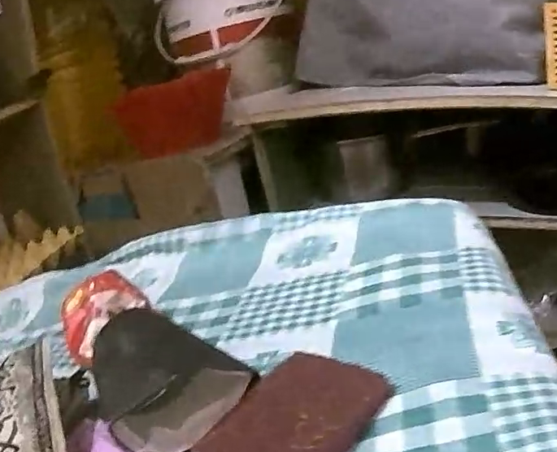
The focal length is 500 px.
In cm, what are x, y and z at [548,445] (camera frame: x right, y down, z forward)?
(10.7, 8.6, 16.5)

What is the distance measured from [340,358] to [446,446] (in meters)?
0.090

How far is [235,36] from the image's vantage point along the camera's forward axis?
3.122 ft

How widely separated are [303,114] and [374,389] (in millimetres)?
574

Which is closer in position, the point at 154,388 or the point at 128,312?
the point at 154,388

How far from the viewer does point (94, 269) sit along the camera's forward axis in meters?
0.468

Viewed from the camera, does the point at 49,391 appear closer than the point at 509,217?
Yes

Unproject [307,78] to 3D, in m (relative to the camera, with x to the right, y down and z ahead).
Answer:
(0.046, -0.295, 0.973)

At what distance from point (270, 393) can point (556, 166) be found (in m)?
0.636

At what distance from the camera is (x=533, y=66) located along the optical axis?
2.133 feet

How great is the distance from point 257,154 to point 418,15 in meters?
0.341

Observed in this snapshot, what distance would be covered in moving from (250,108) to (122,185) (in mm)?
273

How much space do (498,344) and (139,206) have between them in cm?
69.4

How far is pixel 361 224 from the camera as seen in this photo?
42.1 cm

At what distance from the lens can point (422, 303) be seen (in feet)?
0.956

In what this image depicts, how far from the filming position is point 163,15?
1.018 metres

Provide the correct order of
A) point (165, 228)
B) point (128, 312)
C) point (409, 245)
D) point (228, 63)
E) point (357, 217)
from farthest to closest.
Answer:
point (228, 63) > point (165, 228) > point (357, 217) > point (409, 245) > point (128, 312)

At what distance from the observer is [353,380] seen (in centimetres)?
23.0

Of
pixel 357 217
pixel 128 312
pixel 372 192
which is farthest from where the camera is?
pixel 372 192

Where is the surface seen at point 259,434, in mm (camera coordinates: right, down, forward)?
(-11, 93, 213)

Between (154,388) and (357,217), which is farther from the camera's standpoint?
(357,217)

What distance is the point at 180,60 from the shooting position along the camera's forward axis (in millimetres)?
995

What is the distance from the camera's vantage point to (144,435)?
0.204 metres
